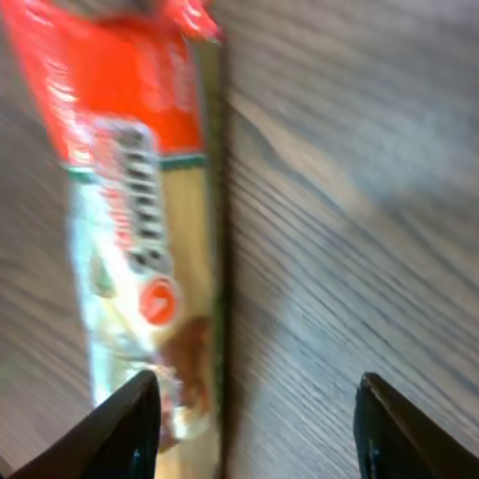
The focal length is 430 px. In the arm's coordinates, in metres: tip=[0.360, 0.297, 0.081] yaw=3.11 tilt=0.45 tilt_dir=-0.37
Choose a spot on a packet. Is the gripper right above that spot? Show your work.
Packet: pixel (119, 61)
Going straight down, the gripper lands at: (349, 270)
Offset right in the picture ≈ -0.070 m
Offset up in the picture ≈ 0.076 m
Picture right, in the arm's axes = (cos(yaw), sin(yaw)) = (cos(3.11), sin(3.11)) = (-1.000, 0.032)
Picture up, in the arm's axes = (-sin(yaw), cos(yaw)) = (-0.032, -1.000)
Move = offset right * picture right + offset up * picture up = -0.070 * (-1.000, 0.032) + 0.076 * (-0.032, -1.000) = (0.068, -0.078) m
New position = tip + move = (0.360, 0.297) + (0.068, -0.078) = (0.428, 0.219) m
Distance to move = sqrt(0.068^2 + (-0.078)^2) = 0.103 m
Lined up (within 0.02 m)? 0.103 >= 0.02, so no
